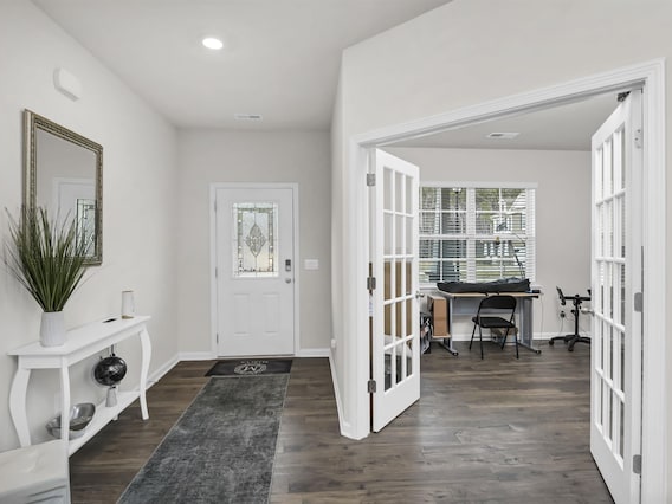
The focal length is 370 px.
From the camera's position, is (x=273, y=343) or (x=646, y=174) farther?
(x=273, y=343)

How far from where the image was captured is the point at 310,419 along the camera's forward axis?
2.76 meters

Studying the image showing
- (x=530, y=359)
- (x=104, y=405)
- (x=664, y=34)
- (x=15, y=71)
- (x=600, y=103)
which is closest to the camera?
(x=664, y=34)

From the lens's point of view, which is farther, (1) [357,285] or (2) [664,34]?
(1) [357,285]

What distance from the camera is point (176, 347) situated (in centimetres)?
428

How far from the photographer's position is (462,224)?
5.09 meters

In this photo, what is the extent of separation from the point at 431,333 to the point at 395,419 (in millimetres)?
2009

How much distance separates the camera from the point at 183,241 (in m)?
4.30

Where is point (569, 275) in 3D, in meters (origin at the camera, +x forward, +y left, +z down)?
(5.02, -3.25, 0.32)

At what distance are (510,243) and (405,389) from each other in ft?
10.4

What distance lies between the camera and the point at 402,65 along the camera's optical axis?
2.20 metres

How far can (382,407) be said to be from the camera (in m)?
2.58

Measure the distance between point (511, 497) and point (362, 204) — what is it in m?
1.82

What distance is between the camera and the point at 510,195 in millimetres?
5067

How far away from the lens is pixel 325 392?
3286 mm

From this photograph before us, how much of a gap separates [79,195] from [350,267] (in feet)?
6.07

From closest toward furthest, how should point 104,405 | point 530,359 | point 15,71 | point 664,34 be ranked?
point 664,34
point 15,71
point 104,405
point 530,359

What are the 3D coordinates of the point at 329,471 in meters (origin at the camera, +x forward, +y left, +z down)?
(2.10, 0.03, 1.25)

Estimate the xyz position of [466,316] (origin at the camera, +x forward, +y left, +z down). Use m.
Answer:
(4.92, -1.77, 0.87)

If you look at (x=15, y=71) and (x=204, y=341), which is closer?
(x=15, y=71)

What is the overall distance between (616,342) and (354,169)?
1742mm

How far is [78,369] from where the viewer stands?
2.50 m

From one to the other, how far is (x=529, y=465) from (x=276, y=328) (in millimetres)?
2927
